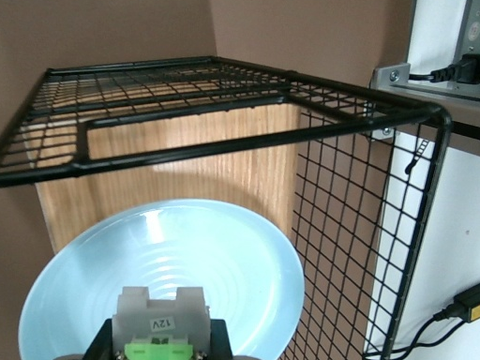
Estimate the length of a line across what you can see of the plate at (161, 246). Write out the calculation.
Actual size ≈ 16.9 cm
Opposite edges: (30, 292), (302, 278)
Size in the image = sqrt((302 - 30)^2 + (292 - 278)^2) = 272 px
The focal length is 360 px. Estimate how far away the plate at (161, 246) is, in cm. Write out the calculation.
Depth = focal length * actual size / size in the image = 360 * 16.9 / 272 = 22.4 cm
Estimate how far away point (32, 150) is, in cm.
12.9
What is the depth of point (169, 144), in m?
0.167
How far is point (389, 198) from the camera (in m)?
0.478
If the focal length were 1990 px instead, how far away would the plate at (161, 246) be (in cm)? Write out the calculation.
Depth = focal length * actual size / size in the image = 1990 * 16.9 / 272 = 123.6 cm
